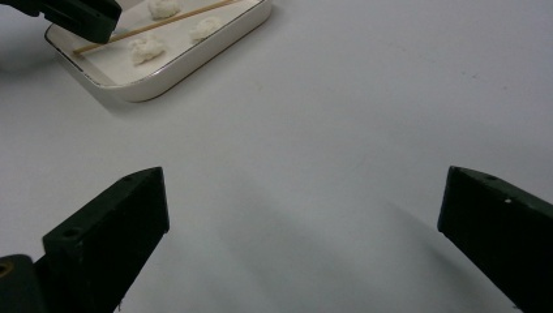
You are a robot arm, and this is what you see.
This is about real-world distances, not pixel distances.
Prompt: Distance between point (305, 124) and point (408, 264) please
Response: 7.9 cm

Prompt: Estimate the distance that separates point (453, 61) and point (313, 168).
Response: 10.5 cm

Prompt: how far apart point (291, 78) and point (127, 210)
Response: 12.8 cm

